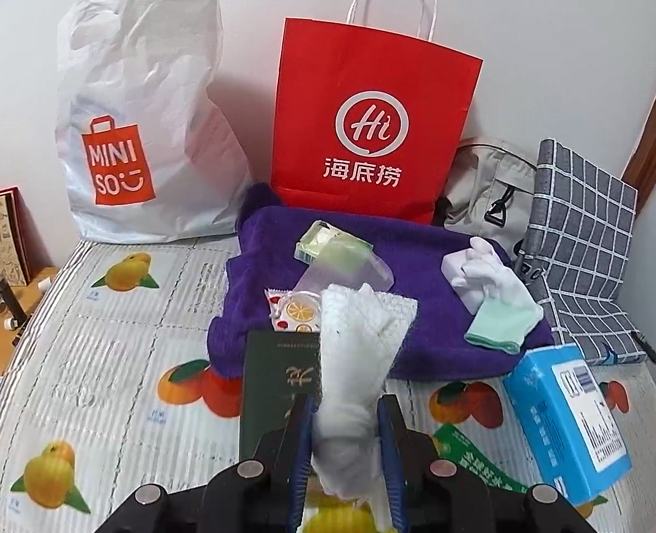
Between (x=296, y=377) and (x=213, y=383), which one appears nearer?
(x=296, y=377)

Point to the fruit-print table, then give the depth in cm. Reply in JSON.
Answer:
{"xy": [92, 377], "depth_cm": 24.7}

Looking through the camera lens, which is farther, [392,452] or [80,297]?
[80,297]

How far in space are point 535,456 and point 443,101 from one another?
1.309 feet

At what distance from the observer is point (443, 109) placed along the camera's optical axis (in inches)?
14.14

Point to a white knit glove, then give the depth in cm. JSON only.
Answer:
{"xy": [356, 354], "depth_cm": 12.5}

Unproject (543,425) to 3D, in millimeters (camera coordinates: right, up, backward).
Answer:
(199, -139, -239)

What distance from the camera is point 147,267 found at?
0.358 metres

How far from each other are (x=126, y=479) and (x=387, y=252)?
0.383 metres

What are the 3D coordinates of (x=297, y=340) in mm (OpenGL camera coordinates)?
(-22, -53, -241)

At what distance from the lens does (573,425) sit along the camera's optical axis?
0.213 meters

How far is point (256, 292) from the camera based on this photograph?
1.052 feet

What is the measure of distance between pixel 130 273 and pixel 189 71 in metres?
0.230

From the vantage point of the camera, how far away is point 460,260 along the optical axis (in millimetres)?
398

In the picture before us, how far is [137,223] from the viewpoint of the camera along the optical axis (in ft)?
1.167

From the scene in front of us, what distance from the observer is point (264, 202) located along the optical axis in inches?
16.77

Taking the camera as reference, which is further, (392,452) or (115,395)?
(115,395)

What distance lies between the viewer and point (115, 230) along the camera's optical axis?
0.369 metres

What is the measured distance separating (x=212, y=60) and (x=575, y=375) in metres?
0.472
